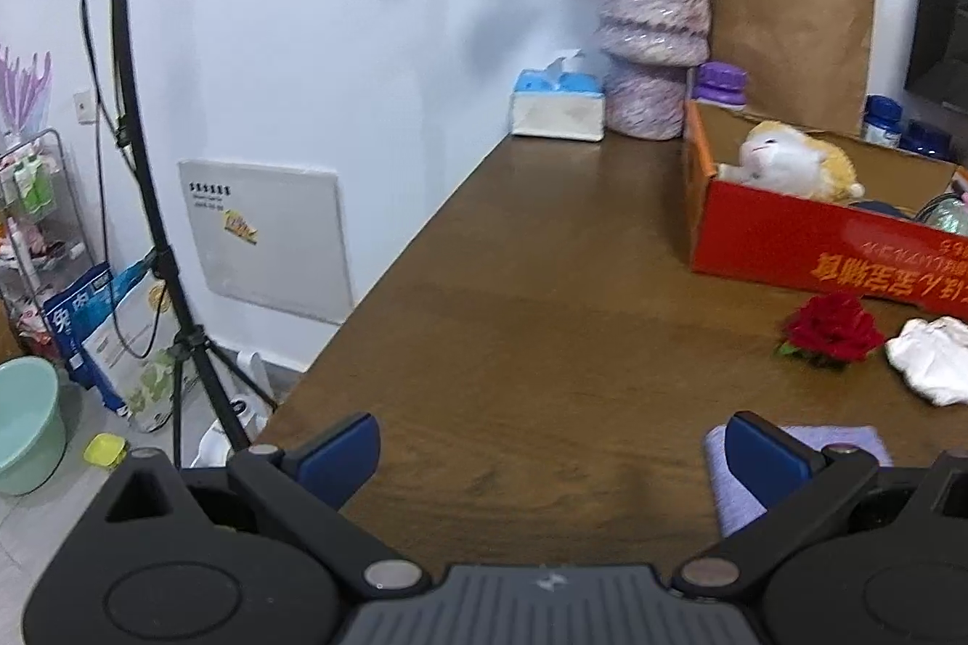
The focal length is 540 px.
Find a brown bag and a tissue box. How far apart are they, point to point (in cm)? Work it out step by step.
Brown bag: pixel (793, 13), depth: about 52.9 cm
Tissue box: pixel (555, 105), depth: about 56.5 cm
Offset in the image plane: about 30.2 cm
Depth offset = 56.5 - 52.9 = 3.6 cm
Distance = sqrt(offset in the image plane^2 + depth offset^2) = sqrt(30.2^2 + 3.6^2) = 30.4 cm
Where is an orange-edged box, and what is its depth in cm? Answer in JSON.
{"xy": [776, 239], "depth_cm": 33.5}
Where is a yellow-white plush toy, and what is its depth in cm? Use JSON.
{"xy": [781, 157], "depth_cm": 35.2}
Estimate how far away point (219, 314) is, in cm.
112.5
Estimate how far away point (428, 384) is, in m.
0.261
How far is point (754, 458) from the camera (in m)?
0.120
